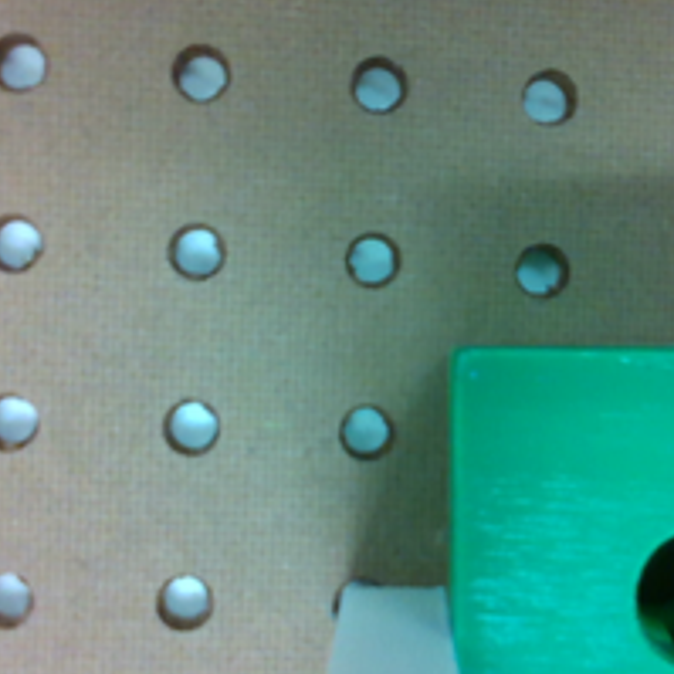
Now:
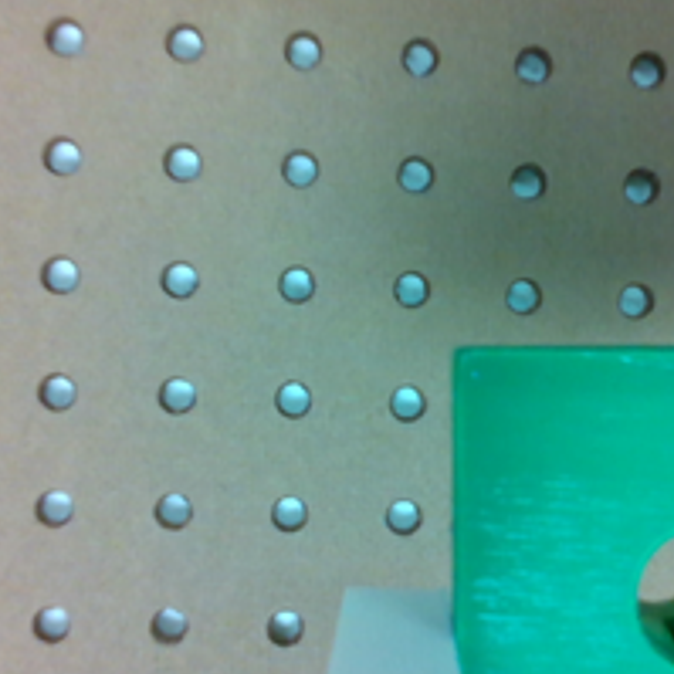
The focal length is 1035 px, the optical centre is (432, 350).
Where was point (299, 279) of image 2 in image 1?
[201, 243]
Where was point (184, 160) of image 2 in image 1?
[20, 59]
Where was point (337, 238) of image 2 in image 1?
[257, 181]
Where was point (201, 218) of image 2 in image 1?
[45, 148]
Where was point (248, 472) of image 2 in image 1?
[123, 538]
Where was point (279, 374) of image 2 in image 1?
[169, 388]
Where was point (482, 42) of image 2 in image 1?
out of view
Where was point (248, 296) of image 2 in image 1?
[121, 269]
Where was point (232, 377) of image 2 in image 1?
[95, 394]
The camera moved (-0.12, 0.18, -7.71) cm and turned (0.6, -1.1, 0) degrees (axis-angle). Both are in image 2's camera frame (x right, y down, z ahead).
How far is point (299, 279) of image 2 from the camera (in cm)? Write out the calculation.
Match in image 1: (201, 243)
Lens distortion: small
Corrected for the turn = (201, 243) rotated by (-0.6, 1.1, 0) degrees = (222, 254)
Parallax in x = 222 - 299 = -77 px
Pixels from centre = 222 - 432 = -210 px
Depth = (focal length * move right - pixels from centre * move ahead) / parallax = (1035 * (-0.12) - (-210) * (-7.71)) / (-77) = (-124.2 - 1619.1) / (-77) = -1743.3 / (-77) = 22.6 cm
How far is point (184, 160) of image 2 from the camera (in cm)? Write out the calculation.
Match in image 1: (20, 59)
Lens distortion: small
Corrected for the turn = (20, 59) rotated by (-0.6, 1.1, 0) degrees = (44, 73)
Parallax in x = 44 - 184 = -140 px
Pixels from centre = 44 - 432 = -388 px
Depth = (focal length * move right - pixels from centre * move ahead) / parallax = (1035 * (-0.12) - (-388) * (-7.71)) / (-140) = (-124.2 - 2991.48) / (-140) = -3115.68 / (-140) = 22.3 cm
